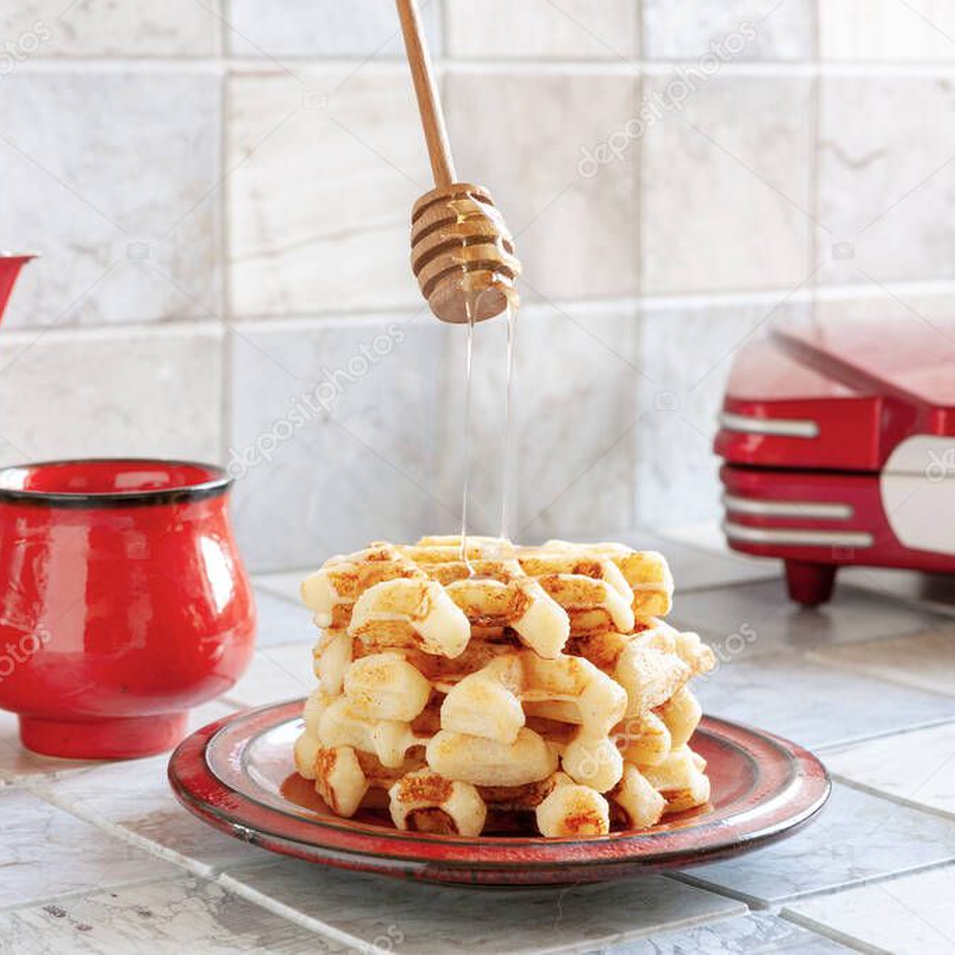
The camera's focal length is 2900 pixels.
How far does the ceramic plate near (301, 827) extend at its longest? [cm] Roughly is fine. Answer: Along its longest axis, the ceramic plate near (301, 827) measures 18 centimeters.
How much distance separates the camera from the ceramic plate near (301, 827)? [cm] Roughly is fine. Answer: Relative to the camera, the ceramic plate near (301, 827) sits at a depth of 83 centimeters.
